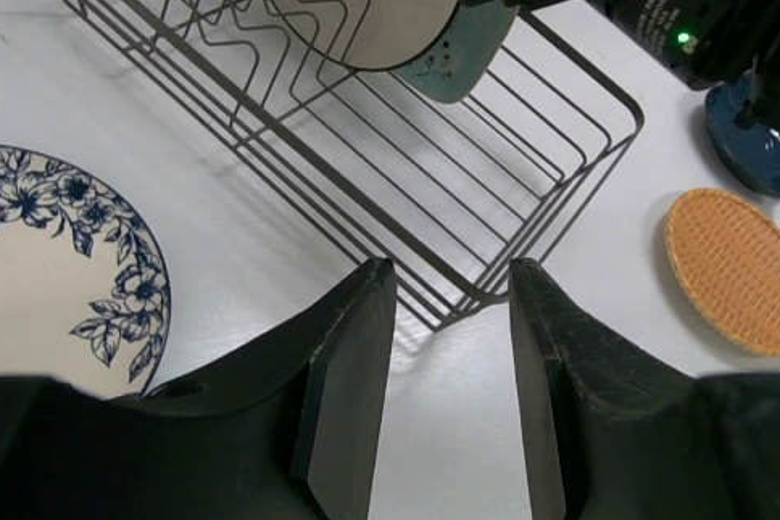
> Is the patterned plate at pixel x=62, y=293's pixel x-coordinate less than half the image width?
Yes.
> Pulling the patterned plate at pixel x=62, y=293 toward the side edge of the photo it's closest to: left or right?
Left.
